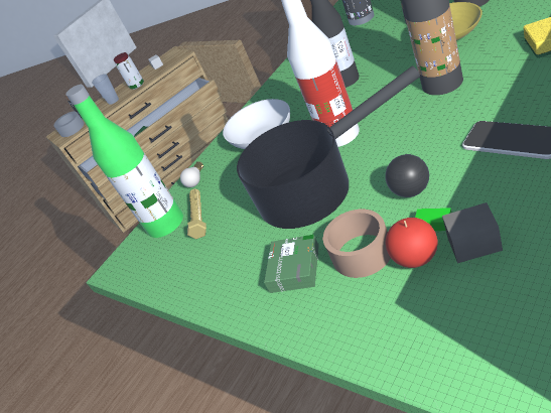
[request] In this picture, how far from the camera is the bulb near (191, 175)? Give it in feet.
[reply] 3.7
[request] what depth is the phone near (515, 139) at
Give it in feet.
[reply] 3.0
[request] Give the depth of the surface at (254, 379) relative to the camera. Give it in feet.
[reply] 5.9
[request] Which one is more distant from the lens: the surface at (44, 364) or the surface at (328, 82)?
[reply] surface at (44, 364)
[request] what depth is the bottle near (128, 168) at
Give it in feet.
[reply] 3.2
